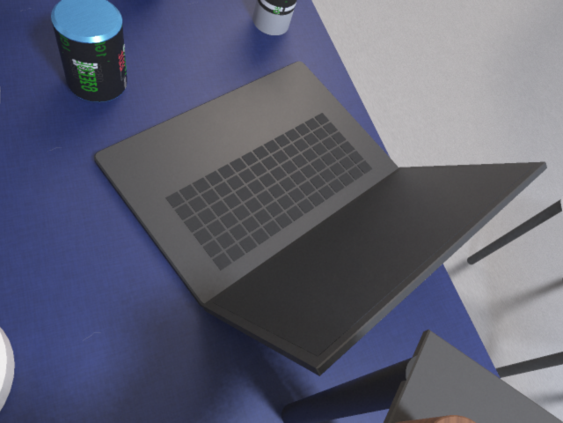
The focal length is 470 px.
Estimate depth: pixel (153, 198). Report lengths in meters.
0.557m
Please report the distance between the lens and the laptop at (298, 212). Report lengths in meters.
0.593m
the camera and the can at (91, 48) more than 1.1m apart? Yes or no?
no
Distance of pixel (219, 203) from camera < 0.3m? Yes or no?
no
the depth at pixel (451, 152) (meters)?
1.776m
